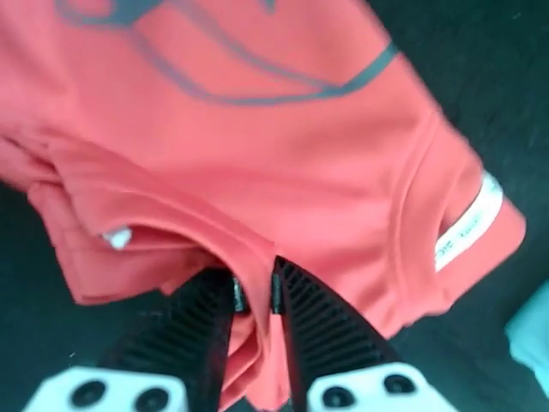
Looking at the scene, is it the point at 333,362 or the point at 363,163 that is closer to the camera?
the point at 333,362

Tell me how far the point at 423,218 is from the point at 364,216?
2.5cm

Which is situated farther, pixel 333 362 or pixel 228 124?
pixel 228 124

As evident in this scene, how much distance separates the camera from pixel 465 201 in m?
0.161

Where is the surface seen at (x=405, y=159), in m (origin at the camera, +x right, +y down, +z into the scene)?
(0.054, -0.016, 0.155)

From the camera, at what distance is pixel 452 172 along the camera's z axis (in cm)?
15.9

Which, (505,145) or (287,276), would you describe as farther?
(505,145)

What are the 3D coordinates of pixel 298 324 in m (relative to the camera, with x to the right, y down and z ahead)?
(0.007, 0.031, 0.097)

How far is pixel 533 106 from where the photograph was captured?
0.165 m

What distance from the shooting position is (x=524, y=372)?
20.7 centimetres

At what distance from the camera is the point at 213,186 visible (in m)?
0.141

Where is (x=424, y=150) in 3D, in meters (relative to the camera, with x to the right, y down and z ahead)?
(0.062, -0.020, 0.156)

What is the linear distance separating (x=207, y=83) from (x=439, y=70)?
0.092 metres

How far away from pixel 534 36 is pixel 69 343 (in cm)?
23.5

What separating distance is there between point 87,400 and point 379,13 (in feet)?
0.496

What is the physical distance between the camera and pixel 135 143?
133 mm

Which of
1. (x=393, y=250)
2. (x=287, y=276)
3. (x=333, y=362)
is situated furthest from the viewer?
(x=393, y=250)

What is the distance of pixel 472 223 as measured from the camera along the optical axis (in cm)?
16.2

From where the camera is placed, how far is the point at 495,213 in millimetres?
165

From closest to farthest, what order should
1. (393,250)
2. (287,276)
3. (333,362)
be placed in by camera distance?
(333,362) < (287,276) < (393,250)

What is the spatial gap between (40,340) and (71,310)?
0.81 inches

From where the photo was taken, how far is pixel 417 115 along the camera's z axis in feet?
0.499

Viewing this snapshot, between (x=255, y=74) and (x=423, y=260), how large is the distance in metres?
0.101
